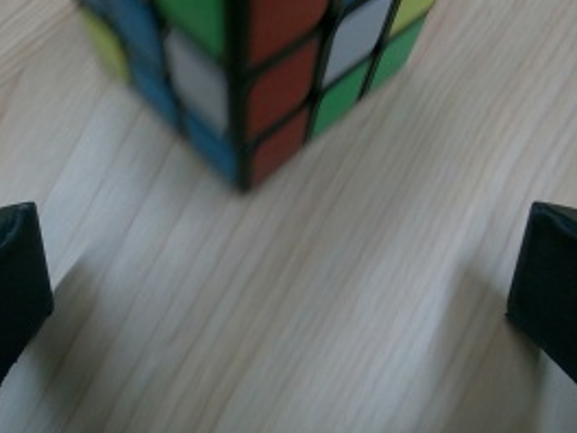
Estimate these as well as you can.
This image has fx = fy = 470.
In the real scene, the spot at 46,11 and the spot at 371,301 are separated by 11.1 cm, point to point.
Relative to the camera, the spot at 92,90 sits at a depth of 11.3 cm.
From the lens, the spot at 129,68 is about 10.3 cm away.
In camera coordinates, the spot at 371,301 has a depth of 9.7 cm.
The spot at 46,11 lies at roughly 12.2 cm from the camera.
